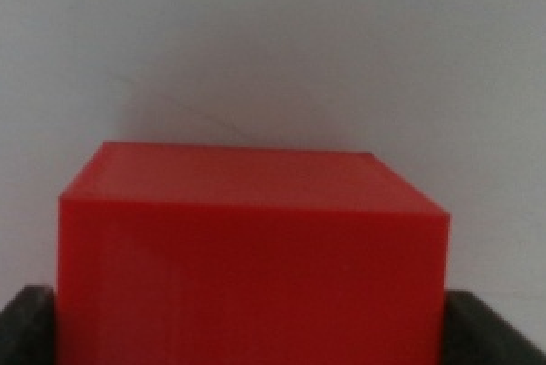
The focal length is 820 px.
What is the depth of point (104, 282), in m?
0.107
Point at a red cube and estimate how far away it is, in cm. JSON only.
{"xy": [253, 258], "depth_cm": 10.7}
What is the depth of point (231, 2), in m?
0.156
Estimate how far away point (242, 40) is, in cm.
15.7
